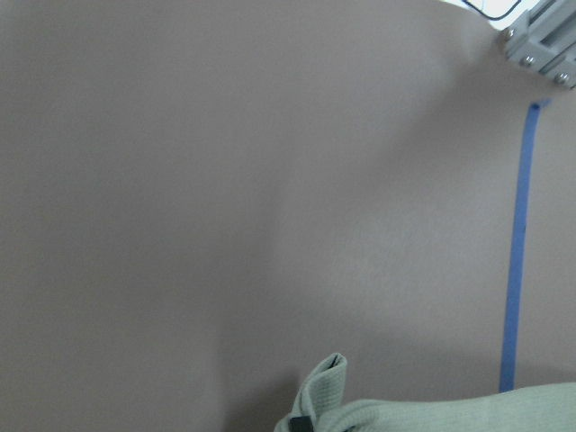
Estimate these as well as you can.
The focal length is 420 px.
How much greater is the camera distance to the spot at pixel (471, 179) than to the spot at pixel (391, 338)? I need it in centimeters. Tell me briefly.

4.4 centimeters, approximately.

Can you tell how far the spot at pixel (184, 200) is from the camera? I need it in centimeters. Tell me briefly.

About 22.9 centimeters from the camera.

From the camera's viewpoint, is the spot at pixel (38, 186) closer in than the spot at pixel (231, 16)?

Yes

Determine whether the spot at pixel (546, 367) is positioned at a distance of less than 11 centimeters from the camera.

No

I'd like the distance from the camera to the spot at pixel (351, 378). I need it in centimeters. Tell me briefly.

About 22.6 centimeters from the camera.

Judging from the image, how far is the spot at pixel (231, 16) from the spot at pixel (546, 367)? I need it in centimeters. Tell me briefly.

Close to 29.5 centimeters.

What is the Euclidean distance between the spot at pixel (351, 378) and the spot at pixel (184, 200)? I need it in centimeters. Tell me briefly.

It comes to 13.3 centimeters.

